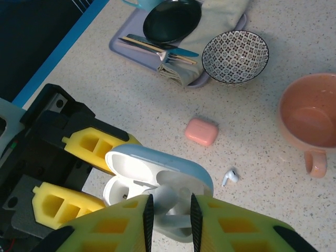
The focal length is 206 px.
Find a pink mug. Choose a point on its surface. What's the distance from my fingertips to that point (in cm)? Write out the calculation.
Where the fingertips would meet: at (171, 204), depth ≈ 9.3 cm
Pink mug: at (310, 118), depth ≈ 34.9 cm
Ahead = object depth − fingertip depth = 34.9 − 9.3 = 25.6 cm
Right of the fingertips ≈ 24.1 cm
Down from the fingertips ≈ -5.1 cm
Total distance = √(ahead² + right² + down²) = √(25.6² + 24.1² + (-5.1)²) = 35.5 cm
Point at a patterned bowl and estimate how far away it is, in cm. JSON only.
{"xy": [236, 55], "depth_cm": 42.0}
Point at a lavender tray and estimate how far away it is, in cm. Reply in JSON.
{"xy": [132, 52], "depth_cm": 53.1}
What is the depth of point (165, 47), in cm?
48.7
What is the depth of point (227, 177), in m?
0.36
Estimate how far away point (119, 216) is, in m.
0.07
